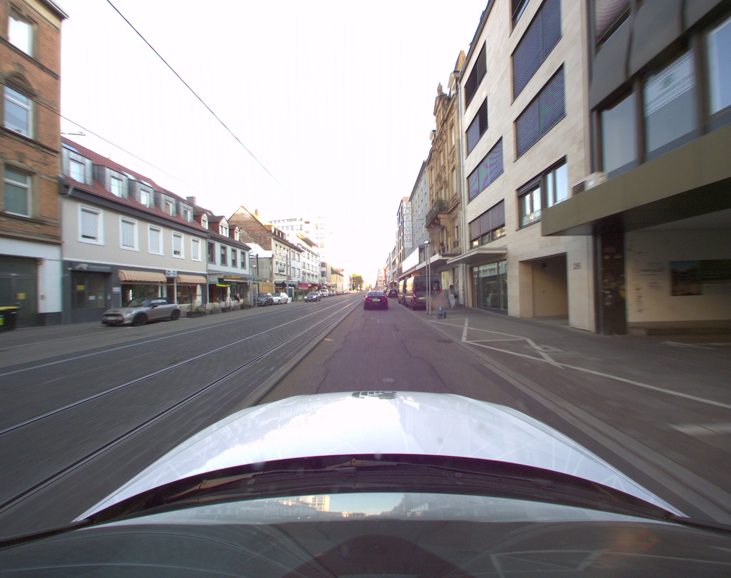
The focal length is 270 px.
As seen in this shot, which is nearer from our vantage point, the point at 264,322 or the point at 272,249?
the point at 264,322

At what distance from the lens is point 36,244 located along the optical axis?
13.4m

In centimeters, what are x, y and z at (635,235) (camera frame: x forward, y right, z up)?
(803, 779, 149)

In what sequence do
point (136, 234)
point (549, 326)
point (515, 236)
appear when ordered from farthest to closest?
point (136, 234), point (515, 236), point (549, 326)

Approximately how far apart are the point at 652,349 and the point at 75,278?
2486 centimetres

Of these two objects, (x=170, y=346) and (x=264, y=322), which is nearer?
(x=170, y=346)

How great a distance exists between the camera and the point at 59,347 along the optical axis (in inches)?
354

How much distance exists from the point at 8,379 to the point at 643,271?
15.0 metres

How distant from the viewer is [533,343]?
7476 millimetres

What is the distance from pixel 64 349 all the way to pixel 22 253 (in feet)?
28.9

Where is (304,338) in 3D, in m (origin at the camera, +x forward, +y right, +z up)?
(8.41, -2.03, -1.55)

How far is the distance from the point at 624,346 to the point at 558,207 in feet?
12.5

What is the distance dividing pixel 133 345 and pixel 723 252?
57.4ft

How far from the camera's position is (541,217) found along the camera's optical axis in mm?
8260

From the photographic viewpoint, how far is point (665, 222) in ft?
26.2

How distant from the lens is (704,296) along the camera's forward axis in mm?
7996

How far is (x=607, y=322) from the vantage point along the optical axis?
801cm

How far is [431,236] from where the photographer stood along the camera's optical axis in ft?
93.2

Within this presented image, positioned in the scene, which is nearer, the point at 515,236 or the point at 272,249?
the point at 515,236

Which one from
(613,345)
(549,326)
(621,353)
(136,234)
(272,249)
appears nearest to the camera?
(621,353)

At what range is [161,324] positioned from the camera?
15.4 metres

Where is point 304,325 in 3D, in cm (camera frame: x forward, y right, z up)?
(1139, -275, -158)

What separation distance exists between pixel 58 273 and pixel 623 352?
23.5 meters
